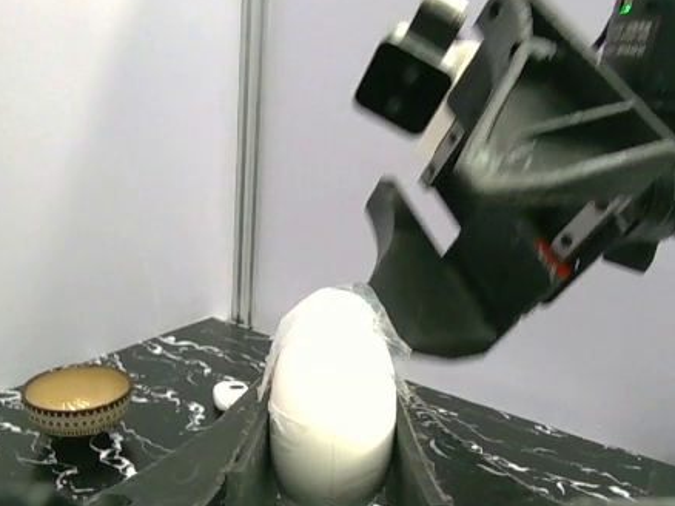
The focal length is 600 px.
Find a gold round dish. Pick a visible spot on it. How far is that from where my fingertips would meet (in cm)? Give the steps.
Where the fingertips would meet: pixel (330, 395), depth ≈ 14.9 cm
Gold round dish: pixel (77, 400), depth ≈ 65.4 cm
Forward = object depth - fingertip depth = 65.4 - 14.9 = 50.5 cm
Right of the fingertips ≈ -28.3 cm
Down from the fingertips ≈ 7.2 cm
Straight-line distance = sqrt(forward^2 + right^2 + down^2) = sqrt(50.5^2 + (-28.3)^2 + 7.2^2) = 58.3 cm
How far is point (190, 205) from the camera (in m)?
0.935
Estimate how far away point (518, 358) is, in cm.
85.3
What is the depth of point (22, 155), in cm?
68.7
